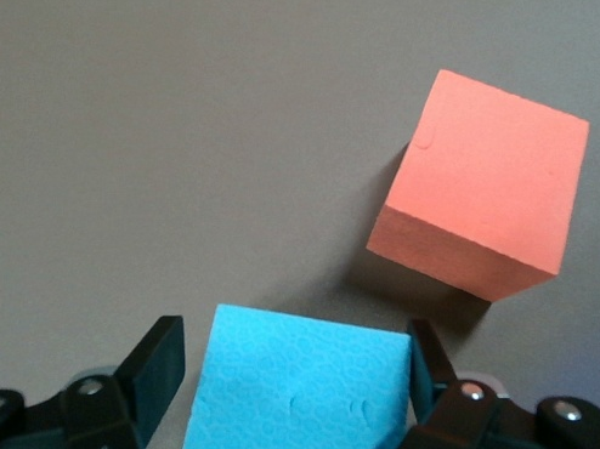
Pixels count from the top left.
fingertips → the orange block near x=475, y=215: 3.1 inches
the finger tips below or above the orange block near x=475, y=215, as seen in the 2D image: below
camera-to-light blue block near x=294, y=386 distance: 5.2 inches
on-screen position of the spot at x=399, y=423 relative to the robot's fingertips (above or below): below
